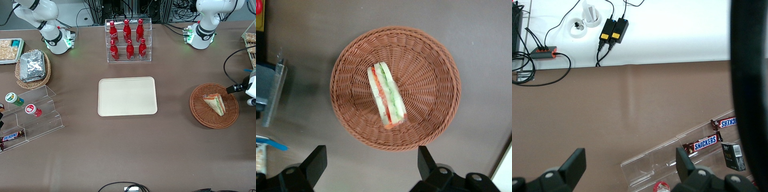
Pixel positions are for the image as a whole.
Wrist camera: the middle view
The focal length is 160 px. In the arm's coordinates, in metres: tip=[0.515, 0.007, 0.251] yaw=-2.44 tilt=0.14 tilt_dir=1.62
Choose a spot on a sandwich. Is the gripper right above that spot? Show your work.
Sandwich: pixel (387, 95)
Where the gripper would land: (384, 105)
Gap right in the picture ≈ 0.005 m
Gap up in the picture ≈ 0.015 m
Picture right, in the arm's axes = (cos(yaw), sin(yaw)) = (cos(-2.44), sin(-2.44)) = (-0.764, -0.645)
Picture up, in the arm's axes = (-sin(yaw), cos(yaw)) = (0.645, -0.764)
Move = gap right × picture right + gap up × picture up = 0.005 × (-0.764, -0.645) + 0.015 × (0.645, -0.764) = (0.006, -0.015) m
Goal = tip + move = (0.515, 0.007) + (0.006, -0.015) = (0.521, -0.008) m
Length of the move = √(0.006² + (-0.015)²) = 0.016 m
Lined up (within 0.02 m)? 0.016 < 0.02, so yes
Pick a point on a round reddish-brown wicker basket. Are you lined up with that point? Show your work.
Round reddish-brown wicker basket: pixel (428, 80)
Where the gripper would land: (384, 105)
Gap right in the picture ≈ 0.097 m
Gap up in the picture ≈ 0.034 m
Picture right, in the arm's axes = (cos(yaw), sin(yaw)) = (cos(-2.44), sin(-2.44)) = (-0.764, -0.645)
Picture up, in the arm's axes = (-sin(yaw), cos(yaw)) = (0.645, -0.764)
Move = gap right × picture right + gap up × picture up = 0.097 × (-0.764, -0.645) + 0.034 × (0.645, -0.764) = (-0.052, -0.089) m
Goal = tip + move = (0.515, 0.007) + (-0.052, -0.089) = (0.463, -0.082) m
Length of the move = √((-0.052)² + (-0.089)²) = 0.103 m
Lined up (within 0.02 m)? 0.103 ≥ 0.02, so no
